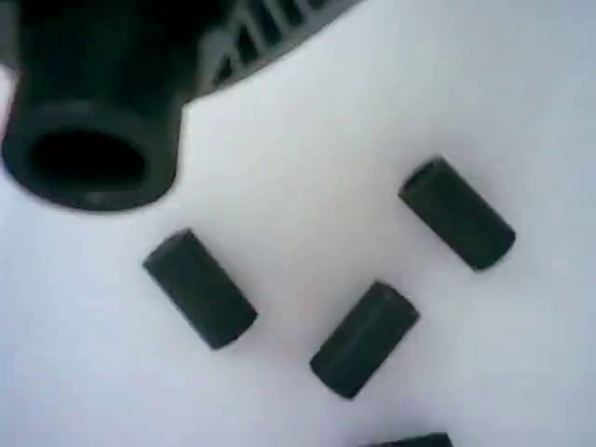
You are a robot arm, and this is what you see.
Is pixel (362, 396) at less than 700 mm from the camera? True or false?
true

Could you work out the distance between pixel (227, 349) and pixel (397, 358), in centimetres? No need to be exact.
11 cm

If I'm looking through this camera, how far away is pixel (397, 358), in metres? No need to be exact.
0.28 m

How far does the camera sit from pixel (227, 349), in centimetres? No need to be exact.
27 cm

